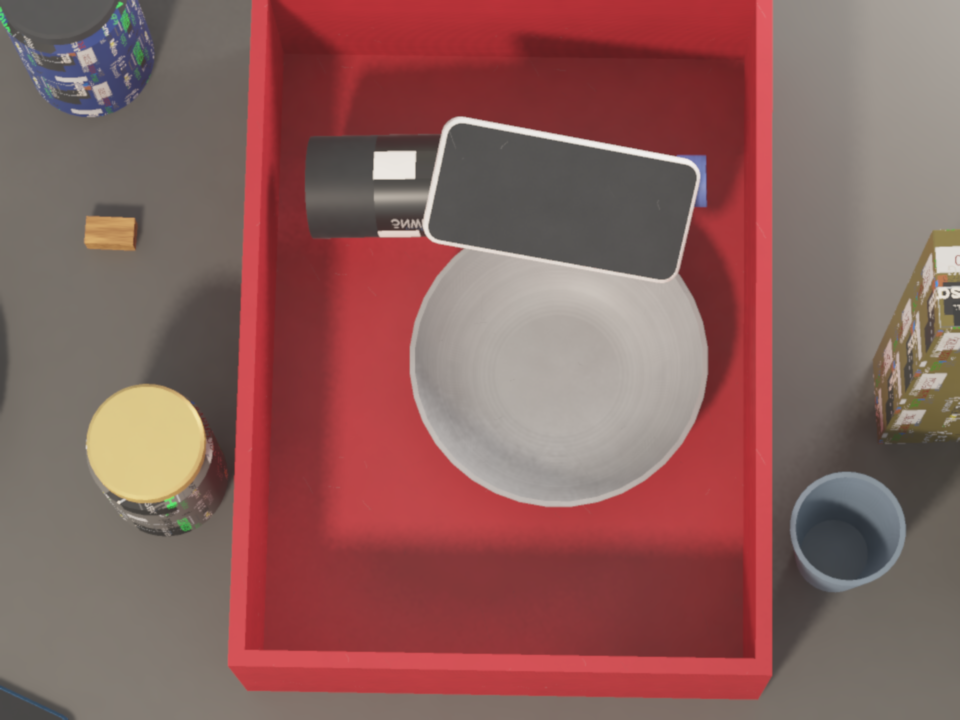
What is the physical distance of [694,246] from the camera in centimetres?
195.2

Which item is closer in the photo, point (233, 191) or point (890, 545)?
point (890, 545)

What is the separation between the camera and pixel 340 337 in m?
1.944

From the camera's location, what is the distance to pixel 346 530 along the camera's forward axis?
6.294 feet

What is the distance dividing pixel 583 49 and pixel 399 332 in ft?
0.675

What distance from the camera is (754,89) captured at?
1.869 m

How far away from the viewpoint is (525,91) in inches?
77.74

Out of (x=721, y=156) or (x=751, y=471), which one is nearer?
(x=751, y=471)

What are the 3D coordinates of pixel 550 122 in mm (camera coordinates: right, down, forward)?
(43, -145, 1970)

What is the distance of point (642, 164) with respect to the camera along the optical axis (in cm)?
184.9

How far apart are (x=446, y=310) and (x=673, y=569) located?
20.4 cm

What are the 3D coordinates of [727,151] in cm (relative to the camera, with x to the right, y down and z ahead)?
(15.0, -12.7, 196.4)

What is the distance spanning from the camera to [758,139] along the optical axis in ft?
6.049

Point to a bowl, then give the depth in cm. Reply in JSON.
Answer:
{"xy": [556, 375], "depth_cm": 193.2}

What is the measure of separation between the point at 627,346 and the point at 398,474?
0.157 m

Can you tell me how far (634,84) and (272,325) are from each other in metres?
0.267

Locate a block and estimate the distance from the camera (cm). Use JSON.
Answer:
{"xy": [110, 233], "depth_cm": 194.8}

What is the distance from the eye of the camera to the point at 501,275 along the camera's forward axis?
1931 millimetres
